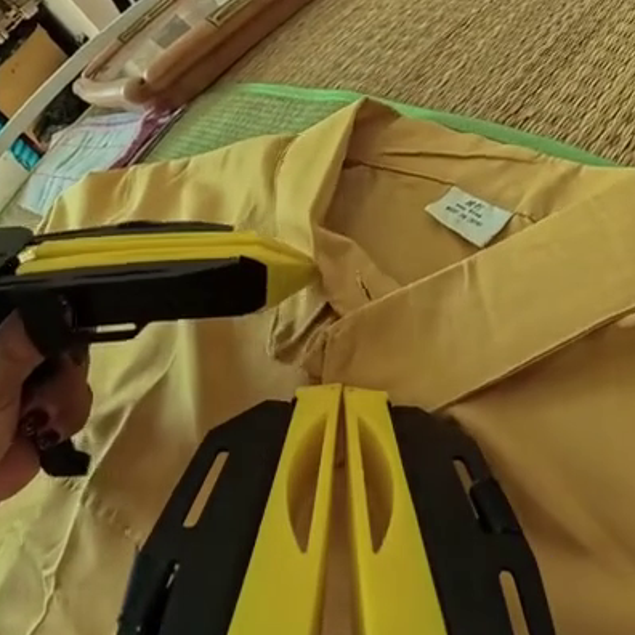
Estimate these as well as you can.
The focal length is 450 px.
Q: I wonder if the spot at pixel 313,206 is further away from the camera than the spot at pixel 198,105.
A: nope
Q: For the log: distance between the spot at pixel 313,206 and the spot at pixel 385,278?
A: 68 mm
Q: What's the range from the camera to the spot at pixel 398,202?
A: 315 mm
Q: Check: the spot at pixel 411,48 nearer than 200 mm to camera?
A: nope
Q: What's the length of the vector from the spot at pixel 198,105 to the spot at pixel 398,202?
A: 434 mm
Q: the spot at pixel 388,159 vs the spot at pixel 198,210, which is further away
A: the spot at pixel 198,210
